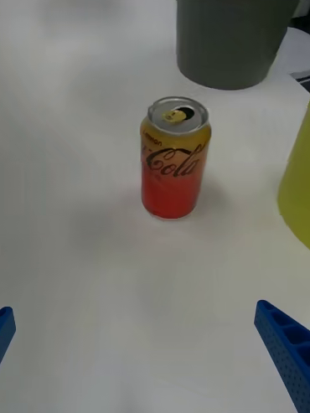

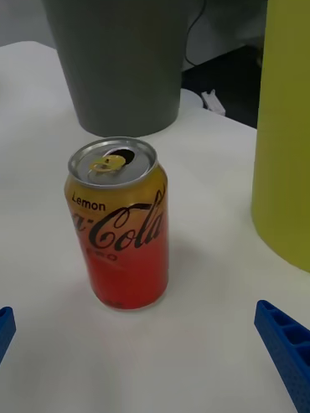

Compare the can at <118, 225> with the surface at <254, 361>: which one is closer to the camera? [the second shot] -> the can at <118, 225>
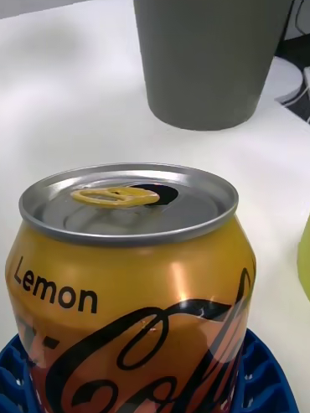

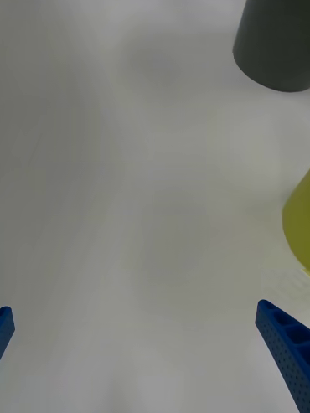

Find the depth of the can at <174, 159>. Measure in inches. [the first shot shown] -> 11.6 inches
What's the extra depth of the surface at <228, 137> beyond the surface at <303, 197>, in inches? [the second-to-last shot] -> 3.3 inches
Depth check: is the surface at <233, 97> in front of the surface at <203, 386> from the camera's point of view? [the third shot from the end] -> no
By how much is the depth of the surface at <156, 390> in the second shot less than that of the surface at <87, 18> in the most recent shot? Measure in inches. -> 14.4 inches
